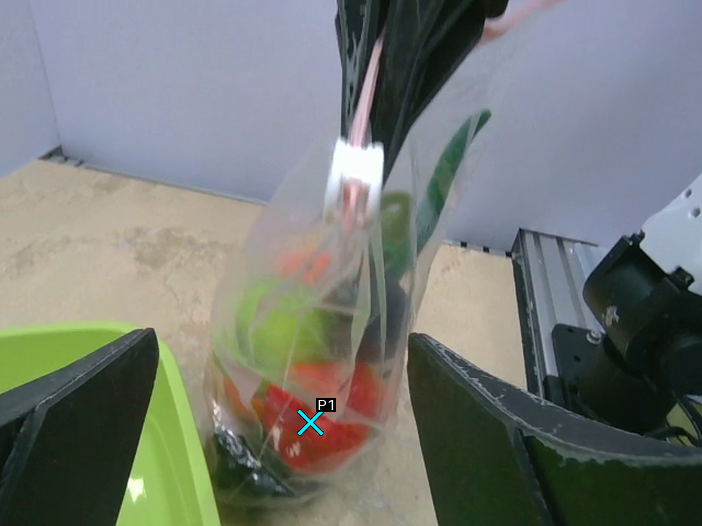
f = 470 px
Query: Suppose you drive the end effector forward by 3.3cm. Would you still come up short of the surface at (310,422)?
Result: no
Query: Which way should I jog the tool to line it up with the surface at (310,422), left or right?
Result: right
